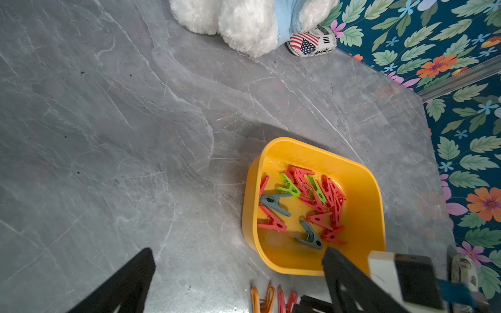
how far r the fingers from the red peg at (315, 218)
The red peg at (315, 218) lies roughly 25.5 cm from the fingertips.

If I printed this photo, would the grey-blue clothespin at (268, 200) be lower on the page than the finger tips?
No.

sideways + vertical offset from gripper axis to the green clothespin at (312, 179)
The in-plane displacement from the gripper axis to the green clothespin at (312, 179) amounts to 13.0 cm to the right and 9.4 cm down.

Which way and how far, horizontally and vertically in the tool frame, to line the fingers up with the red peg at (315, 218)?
Aligning the claw with the red peg at (315, 218) in the gripper frame takes 12.9 cm to the right and 14.2 cm down.

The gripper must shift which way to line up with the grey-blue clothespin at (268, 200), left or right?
With the gripper as reference, the grey-blue clothespin at (268, 200) sits to the right.

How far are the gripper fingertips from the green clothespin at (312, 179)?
The distance from the fingertips to the green clothespin at (312, 179) is 26.6 cm.

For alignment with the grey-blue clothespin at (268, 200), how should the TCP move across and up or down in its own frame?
The in-plane displacement from the gripper axis to the grey-blue clothespin at (268, 200) amounts to 4.3 cm to the right and 9.8 cm down.

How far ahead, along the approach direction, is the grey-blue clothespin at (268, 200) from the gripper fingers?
Counting only the direction the gripper points, the grey-blue clothespin at (268, 200) is ahead of the jaw tips by 16.2 cm.

